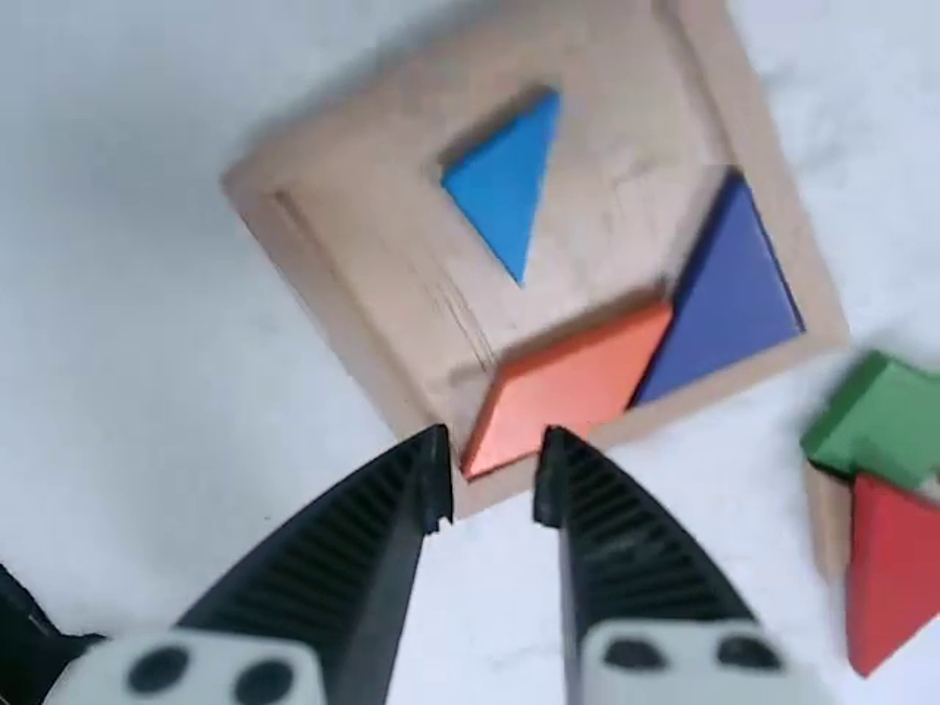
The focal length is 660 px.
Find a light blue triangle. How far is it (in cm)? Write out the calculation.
Location: (507, 184)
Edge pixels: (445, 168), (542, 188)
Apparent size = sqrt((542 - 445)**2 + (188 - 168)**2) = 99 px
True size ~ 2.4 cm
Depth = focal length * true size / apparent size = 660 * 2.4 / 99 = 16.0 cm
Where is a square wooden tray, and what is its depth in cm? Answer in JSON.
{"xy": [279, 221], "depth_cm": 16.8}
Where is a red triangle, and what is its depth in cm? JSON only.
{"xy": [887, 567], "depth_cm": 19.8}
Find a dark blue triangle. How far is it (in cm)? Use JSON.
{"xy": [727, 295], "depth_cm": 17.2}
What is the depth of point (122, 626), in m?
0.226
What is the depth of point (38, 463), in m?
0.201
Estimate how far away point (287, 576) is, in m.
0.090
